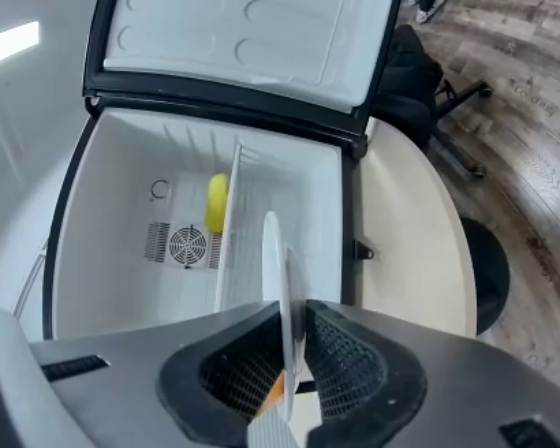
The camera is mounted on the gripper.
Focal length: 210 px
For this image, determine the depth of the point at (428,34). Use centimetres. 78.8 cm
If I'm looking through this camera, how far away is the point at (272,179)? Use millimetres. 471 mm
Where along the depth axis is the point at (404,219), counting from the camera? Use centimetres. 24.2 cm
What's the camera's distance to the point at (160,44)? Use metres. 0.200 m
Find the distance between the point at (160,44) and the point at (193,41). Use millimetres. 47 mm
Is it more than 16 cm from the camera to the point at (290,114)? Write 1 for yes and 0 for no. 1
